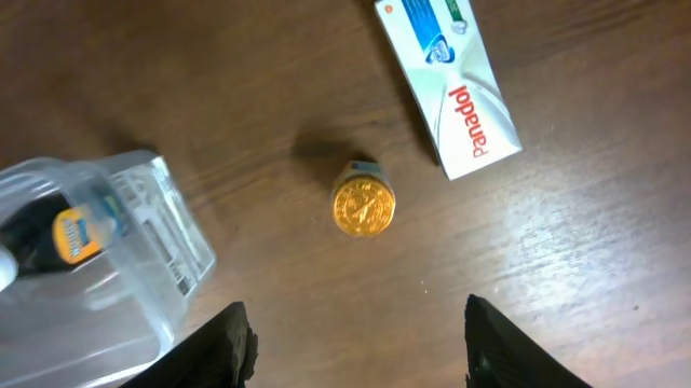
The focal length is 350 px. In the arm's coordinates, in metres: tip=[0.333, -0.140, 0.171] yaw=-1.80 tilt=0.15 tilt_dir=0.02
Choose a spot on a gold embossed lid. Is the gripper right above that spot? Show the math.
Gold embossed lid: at (363, 198)
Where the gripper would land: (351, 190)
Error right in the picture ≈ 0.007 m
Error up in the picture ≈ -0.005 m
Picture right, in the arm's axes = (cos(yaw), sin(yaw)) = (cos(-1.80), sin(-1.80)) = (-0.227, -0.974)
Picture up, in the arm's axes = (-sin(yaw), cos(yaw)) = (0.974, -0.227)
Move = error right * picture right + error up * picture up = 0.007 * (-0.227, -0.974) + (-0.005) * (0.974, -0.227) = (-0.006, -0.006) m
New position = tip + move = (0.333, -0.140) + (-0.006, -0.006) = (0.327, -0.146) m
Distance to move = sqrt((-0.006)^2 + (-0.006)^2) = 0.008 m
Lined up (within 0.02 m)? 0.008 < 0.02, so yes
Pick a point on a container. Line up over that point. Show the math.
Container: at (92, 318)
Where the gripper would land: (351, 190)
Error right in the picture ≈ -0.200 m
Error up in the picture ≈ -0.111 m
Picture right, in the arm's axes = (cos(yaw), sin(yaw)) = (cos(-1.80), sin(-1.80)) = (-0.227, -0.974)
Picture up, in the arm's axes = (-sin(yaw), cos(yaw)) = (0.974, -0.227)
Move = error right * picture right + error up * picture up = -0.200 * (-0.227, -0.974) + (-0.111) * (0.974, -0.227) = (-0.063, 0.220) m
New position = tip + move = (0.333, -0.140) + (-0.063, 0.220) = (0.270, 0.080) m
Distance to move = sqrt((-0.063)^2 + 0.220^2) = 0.229 m
Lined up already (within 0.02 m)? 0.229 >= 0.02, so no
